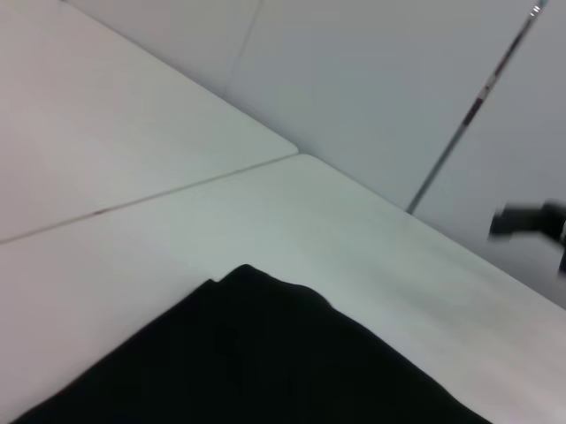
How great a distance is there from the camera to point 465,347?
56.0 cm

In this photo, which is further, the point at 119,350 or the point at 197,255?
the point at 197,255

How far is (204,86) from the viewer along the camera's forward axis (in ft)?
3.113

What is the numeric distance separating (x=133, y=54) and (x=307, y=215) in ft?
1.548

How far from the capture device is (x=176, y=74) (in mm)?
934

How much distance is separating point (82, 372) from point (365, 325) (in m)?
0.272

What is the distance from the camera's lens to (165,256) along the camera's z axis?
473mm

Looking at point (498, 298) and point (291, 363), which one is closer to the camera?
point (291, 363)

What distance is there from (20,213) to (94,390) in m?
0.187

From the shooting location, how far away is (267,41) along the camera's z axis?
870 millimetres

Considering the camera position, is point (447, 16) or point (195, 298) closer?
point (195, 298)

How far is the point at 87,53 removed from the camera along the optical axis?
830 mm

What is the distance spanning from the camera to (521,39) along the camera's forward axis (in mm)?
708

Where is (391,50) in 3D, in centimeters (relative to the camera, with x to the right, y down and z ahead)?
(16.6, -23.9, 78.7)

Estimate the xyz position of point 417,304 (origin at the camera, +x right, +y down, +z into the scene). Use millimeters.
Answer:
(155, 98, 596)

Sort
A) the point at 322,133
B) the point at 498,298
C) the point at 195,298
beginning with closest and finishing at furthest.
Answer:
the point at 195,298 → the point at 498,298 → the point at 322,133

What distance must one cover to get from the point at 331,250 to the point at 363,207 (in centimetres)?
18.0

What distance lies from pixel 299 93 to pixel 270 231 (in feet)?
1.164

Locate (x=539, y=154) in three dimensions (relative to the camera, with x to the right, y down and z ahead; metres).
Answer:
(0.359, -0.084, 0.743)

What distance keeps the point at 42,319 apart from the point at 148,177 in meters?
0.248

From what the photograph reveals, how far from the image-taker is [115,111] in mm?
690

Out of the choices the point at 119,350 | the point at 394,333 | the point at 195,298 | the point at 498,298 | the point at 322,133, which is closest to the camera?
the point at 119,350

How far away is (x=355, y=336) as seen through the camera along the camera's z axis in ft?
1.533
